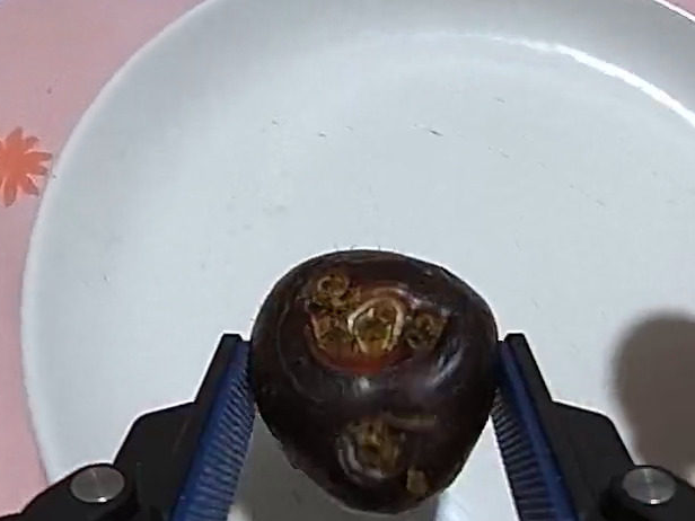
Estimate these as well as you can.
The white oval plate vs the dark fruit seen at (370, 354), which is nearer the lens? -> The dark fruit.
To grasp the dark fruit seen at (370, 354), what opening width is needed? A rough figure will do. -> 40 mm.
